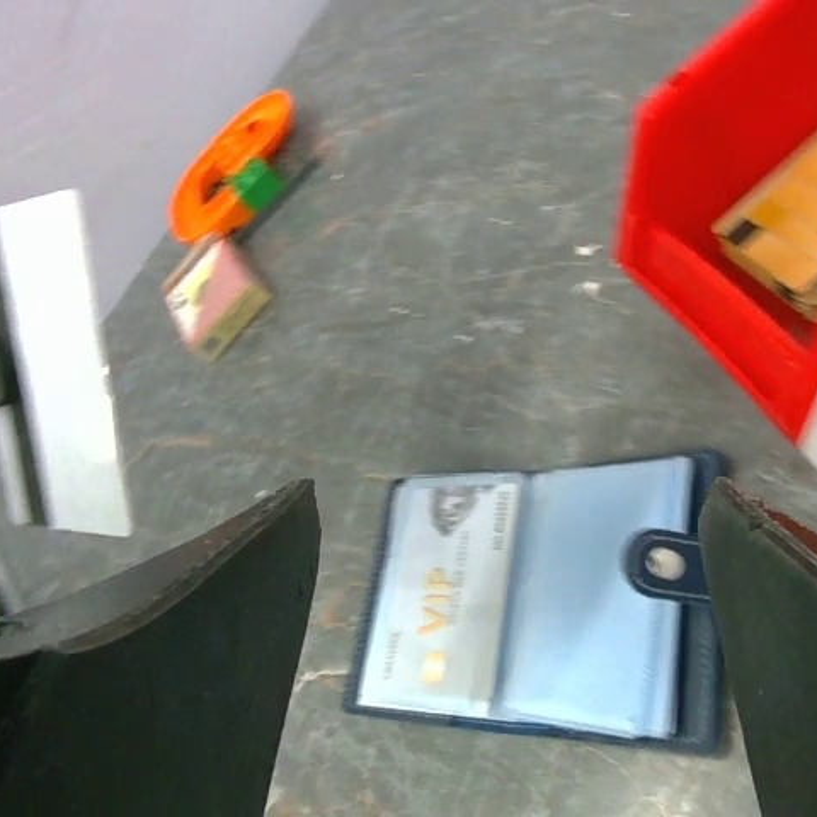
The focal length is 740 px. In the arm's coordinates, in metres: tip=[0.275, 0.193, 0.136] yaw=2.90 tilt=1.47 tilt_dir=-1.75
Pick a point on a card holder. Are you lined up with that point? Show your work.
Card holder: pixel (693, 739)
Where the gripper would land if lowered straight down: (703, 631)
Offset right in the image ~ -0.010 m
Offset up in the image ~ -0.030 m
Image right, in the arm's axes = (cos(yaw), sin(yaw)) = (cos(2.90), sin(2.90)) = (-0.971, 0.239)
Image up, in the arm's axes = (-sin(yaw), cos(yaw)) = (-0.239, -0.971)
Move = offset right * image right + offset up * image up = -0.010 * (-0.971, 0.239) + (-0.030) * (-0.239, -0.971) = (0.017, 0.027) m
New position = tip + move = (0.275, 0.193) + (0.017, 0.027) = (0.292, 0.220) m
Length of the move = sqrt(0.017**2 + 0.027**2) = 0.032 m
Lined up (within 0.02 m)? 0.032 >= 0.02, so no
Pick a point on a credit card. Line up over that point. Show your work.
Credit card: pixel (433, 656)
Where the gripper would land if lowered straight down: (703, 631)
Offset right in the image ~ -0.110 m
Offset up in the image ~ 0.008 m, ignoring height (the point only appears below the landing spot because of the viewpoint)
Image right, in the arm's axes = (cos(yaw), sin(yaw)) = (cos(2.90), sin(2.90)) = (-0.971, 0.239)
Image up, in the arm's axes = (-sin(yaw), cos(yaw)) = (-0.239, -0.971)
Move = offset right * image right + offset up * image up = -0.110 * (-0.971, 0.239) + 0.008 * (-0.239, -0.971) = (0.105, -0.034) m
New position = tip + move = (0.275, 0.193) + (0.105, -0.034) = (0.380, 0.159) m
Length of the move = sqrt(0.105**2 + (-0.034)**2) = 0.110 m
Lined up to begin with (within 0.02 m)? 0.110 >= 0.02, so no
